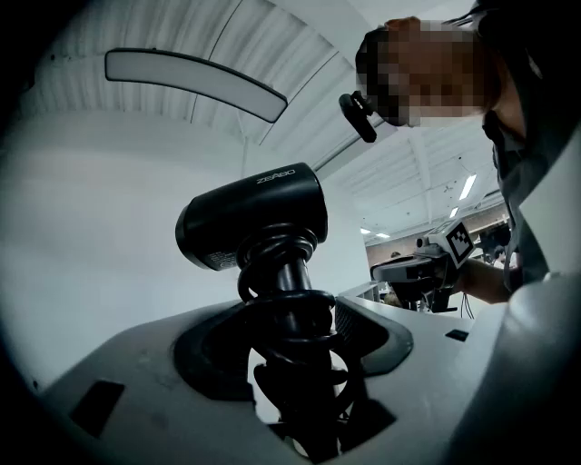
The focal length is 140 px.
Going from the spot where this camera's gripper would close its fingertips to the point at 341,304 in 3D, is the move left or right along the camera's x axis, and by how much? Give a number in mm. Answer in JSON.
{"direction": "right", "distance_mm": 32}

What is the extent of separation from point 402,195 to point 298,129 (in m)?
2.536

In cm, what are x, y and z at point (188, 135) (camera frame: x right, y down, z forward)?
(-84.5, -79.3, 82.8)

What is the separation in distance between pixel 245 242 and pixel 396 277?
0.241m

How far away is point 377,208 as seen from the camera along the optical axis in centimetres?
284.7

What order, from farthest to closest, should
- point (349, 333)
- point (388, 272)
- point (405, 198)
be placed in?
point (405, 198)
point (388, 272)
point (349, 333)

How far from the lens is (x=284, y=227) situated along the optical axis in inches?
4.04

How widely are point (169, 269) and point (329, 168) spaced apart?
72.00 inches

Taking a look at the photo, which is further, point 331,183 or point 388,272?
point 331,183

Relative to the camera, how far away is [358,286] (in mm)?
1565

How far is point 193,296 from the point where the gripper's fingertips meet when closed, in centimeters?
84.3

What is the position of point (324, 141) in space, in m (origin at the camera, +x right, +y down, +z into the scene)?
(0.356, -0.977, 1.291)

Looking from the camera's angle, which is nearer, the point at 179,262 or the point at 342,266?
the point at 179,262

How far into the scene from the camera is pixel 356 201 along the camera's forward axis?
248.9 cm

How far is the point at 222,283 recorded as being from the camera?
77.1cm

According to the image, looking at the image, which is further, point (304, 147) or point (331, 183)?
point (331, 183)

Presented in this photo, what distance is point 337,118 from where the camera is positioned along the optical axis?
103.0 centimetres

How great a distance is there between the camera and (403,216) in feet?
11.248

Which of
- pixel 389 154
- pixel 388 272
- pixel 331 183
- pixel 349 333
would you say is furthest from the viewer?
pixel 331 183

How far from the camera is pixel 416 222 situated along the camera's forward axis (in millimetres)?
4045

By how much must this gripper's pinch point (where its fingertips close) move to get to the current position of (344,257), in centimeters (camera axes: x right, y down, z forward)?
(63.6, 25.4, 147.3)

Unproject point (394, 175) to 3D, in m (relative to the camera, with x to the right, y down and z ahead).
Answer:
(1.615, -0.885, 1.762)

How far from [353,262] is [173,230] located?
6.116ft

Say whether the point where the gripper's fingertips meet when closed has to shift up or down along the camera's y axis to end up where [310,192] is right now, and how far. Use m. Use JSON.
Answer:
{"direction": "up", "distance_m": 0.084}

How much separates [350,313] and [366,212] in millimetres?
3507

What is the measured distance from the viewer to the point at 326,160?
1563 millimetres

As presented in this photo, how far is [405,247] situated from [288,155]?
577.3 centimetres
